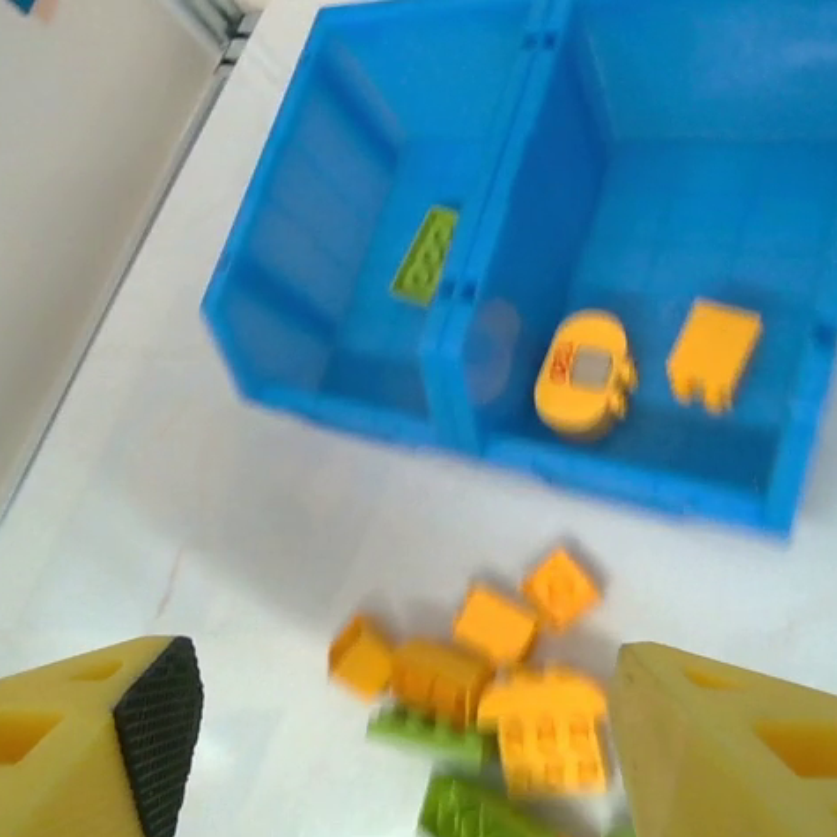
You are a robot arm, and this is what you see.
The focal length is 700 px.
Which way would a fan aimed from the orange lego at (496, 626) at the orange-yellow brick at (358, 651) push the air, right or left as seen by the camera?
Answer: left
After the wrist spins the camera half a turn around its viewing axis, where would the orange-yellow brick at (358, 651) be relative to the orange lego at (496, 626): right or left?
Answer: right
